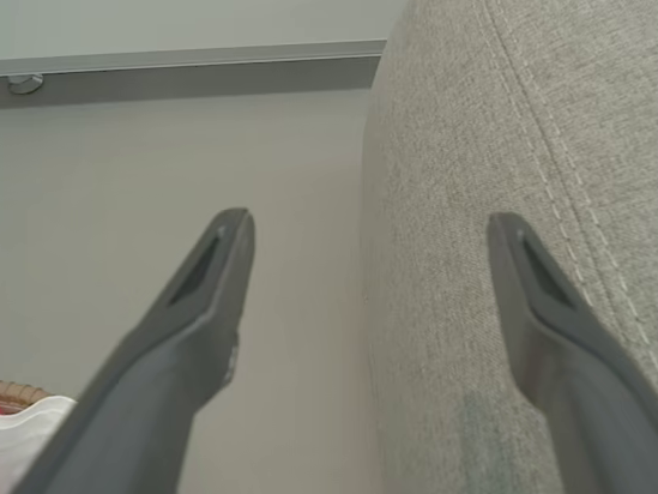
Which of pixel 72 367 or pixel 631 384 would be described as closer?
pixel 631 384

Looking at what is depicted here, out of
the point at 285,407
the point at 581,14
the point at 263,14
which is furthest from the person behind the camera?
the point at 263,14

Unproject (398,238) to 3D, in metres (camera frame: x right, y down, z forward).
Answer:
(0.027, -0.004, 0.229)

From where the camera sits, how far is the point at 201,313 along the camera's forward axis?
0.086 metres

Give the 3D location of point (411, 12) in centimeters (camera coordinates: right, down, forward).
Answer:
(3.9, -11.0, 26.6)

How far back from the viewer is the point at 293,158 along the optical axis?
60.1 cm

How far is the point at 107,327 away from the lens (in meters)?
0.501

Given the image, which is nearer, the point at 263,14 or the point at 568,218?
the point at 568,218

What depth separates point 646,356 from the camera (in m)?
0.129

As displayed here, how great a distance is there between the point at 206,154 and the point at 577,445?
572 millimetres

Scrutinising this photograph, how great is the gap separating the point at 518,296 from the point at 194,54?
22.75 inches

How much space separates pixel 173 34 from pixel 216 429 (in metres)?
0.378

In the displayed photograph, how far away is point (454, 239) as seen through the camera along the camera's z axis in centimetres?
18.7

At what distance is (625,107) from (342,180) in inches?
16.99

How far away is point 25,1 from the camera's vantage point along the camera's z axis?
53.8 centimetres

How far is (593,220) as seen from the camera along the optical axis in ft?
0.488

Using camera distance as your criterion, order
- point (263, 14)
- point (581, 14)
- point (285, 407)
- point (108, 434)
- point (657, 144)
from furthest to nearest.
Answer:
1. point (263, 14)
2. point (285, 407)
3. point (581, 14)
4. point (657, 144)
5. point (108, 434)

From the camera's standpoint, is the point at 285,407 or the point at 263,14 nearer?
the point at 285,407

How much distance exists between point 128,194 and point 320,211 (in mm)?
191

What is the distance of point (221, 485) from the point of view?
42.9 centimetres

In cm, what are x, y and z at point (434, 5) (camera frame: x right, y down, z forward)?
(4.6, -10.4, 24.3)

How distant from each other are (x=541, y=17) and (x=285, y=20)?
1.397ft

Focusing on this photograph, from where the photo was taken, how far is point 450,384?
0.176m
